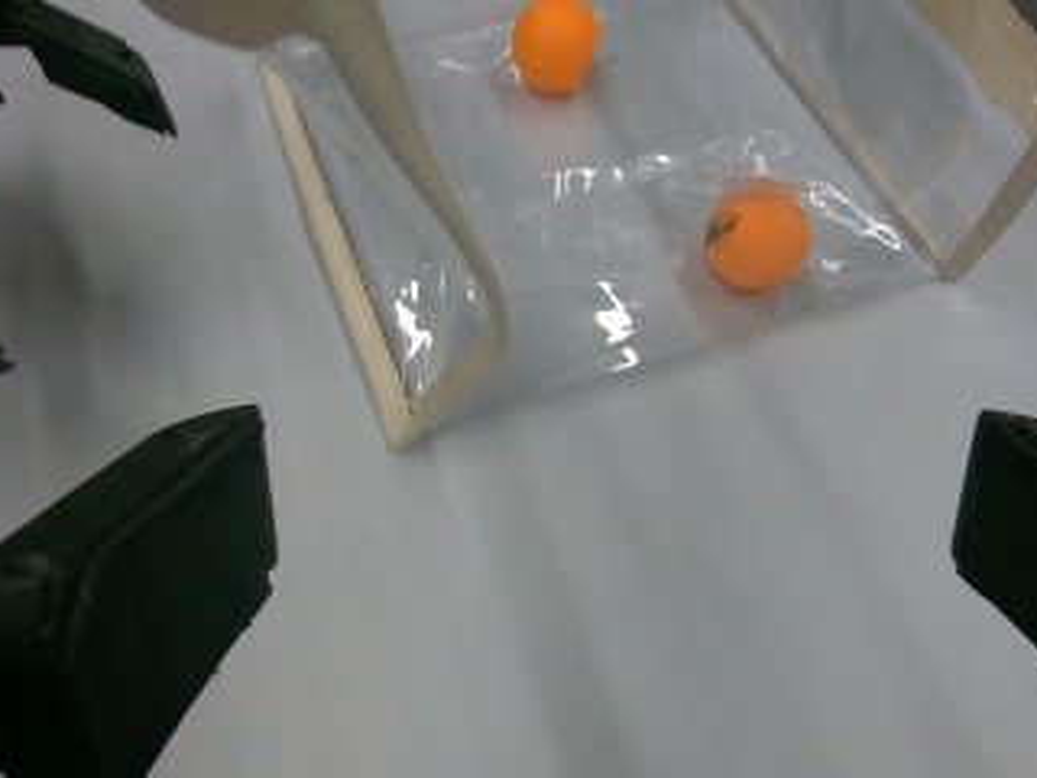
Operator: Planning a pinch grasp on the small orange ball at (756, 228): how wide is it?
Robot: 3.8 cm
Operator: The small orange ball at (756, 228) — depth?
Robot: 26.7 cm
